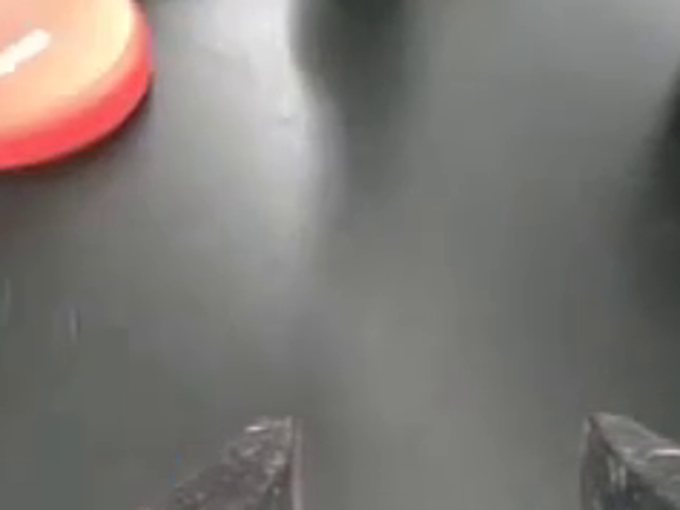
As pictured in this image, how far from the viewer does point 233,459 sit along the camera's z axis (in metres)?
0.090

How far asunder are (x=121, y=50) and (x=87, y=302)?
140 millimetres

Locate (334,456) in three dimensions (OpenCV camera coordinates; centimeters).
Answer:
(-0.2, 7.6, 34.6)

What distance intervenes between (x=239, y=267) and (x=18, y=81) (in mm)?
142

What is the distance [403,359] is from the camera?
0.379m

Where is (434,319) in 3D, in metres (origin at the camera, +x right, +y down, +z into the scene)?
(0.040, 0.028, 0.394)

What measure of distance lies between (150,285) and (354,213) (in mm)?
99

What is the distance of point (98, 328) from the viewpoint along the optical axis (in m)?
0.381

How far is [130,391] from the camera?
0.361 meters

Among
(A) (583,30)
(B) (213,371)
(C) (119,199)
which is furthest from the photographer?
(A) (583,30)

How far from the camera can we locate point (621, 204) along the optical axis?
44.6 cm

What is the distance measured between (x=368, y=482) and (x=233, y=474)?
0.263 m

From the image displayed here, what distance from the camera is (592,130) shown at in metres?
0.482

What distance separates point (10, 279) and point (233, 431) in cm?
12.2

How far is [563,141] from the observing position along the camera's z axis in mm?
474

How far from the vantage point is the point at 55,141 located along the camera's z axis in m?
0.438

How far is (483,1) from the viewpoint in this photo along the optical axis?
55.5 centimetres

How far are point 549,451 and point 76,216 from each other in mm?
230

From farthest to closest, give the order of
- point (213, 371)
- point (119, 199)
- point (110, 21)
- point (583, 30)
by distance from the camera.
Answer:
1. point (583, 30)
2. point (110, 21)
3. point (119, 199)
4. point (213, 371)

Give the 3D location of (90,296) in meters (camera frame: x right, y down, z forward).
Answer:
(-0.105, 0.018, 0.392)

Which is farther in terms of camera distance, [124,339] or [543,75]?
[543,75]

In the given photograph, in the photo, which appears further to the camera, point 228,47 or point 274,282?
point 228,47

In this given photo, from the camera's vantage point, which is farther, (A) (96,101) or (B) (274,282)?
(A) (96,101)
